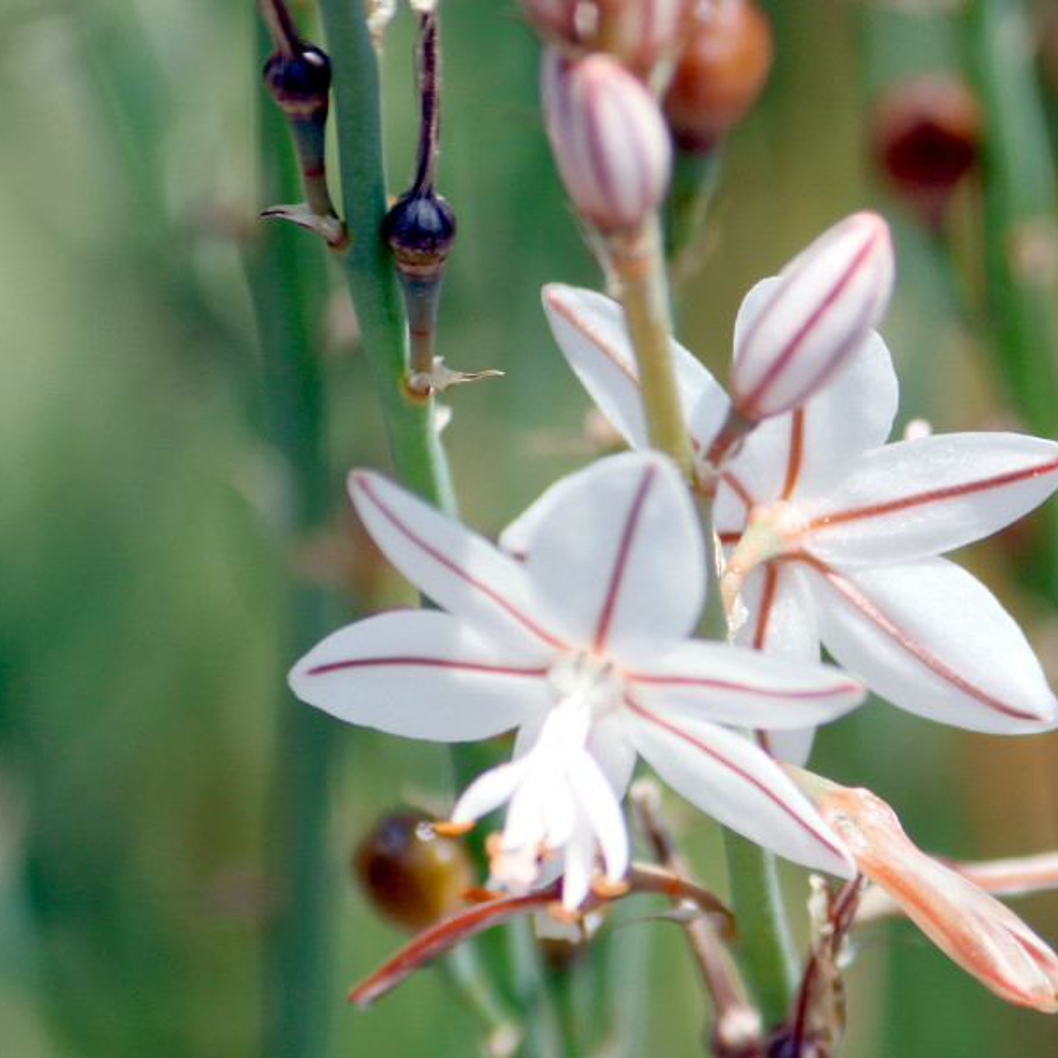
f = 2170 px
Tell me how far into the scene the surface at (806, 374) sits, measured from the camera.
A. 7 cm B. 11 cm
A
Tell me how far into the scene the white flower at (575, 670) sits, measured from the camera.
A. 15 cm B. 7 cm
B
Tell me how far into the scene the dark seed pod at (411, 870) sits, measured from the camera.
A. 27 cm B. 19 cm C. 9 cm D. 13 cm
C
Tell me how far into the scene the surface at (826, 320) sits, measured from the camera.
A. 7 cm B. 4 cm
A
